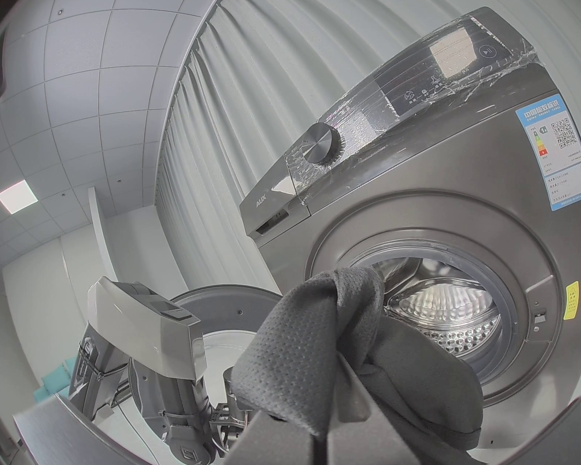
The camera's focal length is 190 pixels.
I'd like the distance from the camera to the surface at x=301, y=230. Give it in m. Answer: 0.349
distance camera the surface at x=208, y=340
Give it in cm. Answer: 31.2
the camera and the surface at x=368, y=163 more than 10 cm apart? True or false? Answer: True.
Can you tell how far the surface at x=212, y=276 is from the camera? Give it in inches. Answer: 89.9
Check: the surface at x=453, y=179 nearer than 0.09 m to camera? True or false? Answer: False.
